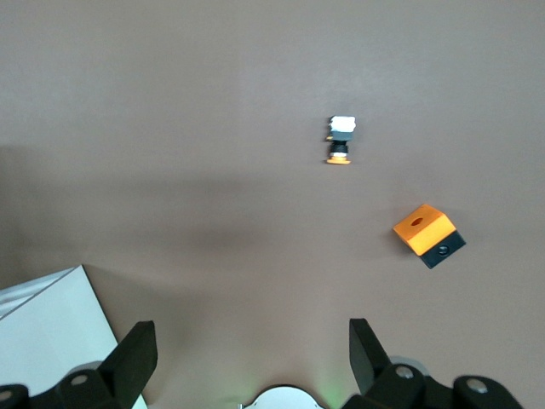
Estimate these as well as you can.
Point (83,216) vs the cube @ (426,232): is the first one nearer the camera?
no
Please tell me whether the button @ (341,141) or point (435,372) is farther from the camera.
point (435,372)
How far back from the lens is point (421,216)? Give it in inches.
21.8 in
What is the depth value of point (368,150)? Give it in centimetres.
56.2 cm
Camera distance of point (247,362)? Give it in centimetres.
66.8 cm
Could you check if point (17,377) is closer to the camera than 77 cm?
yes
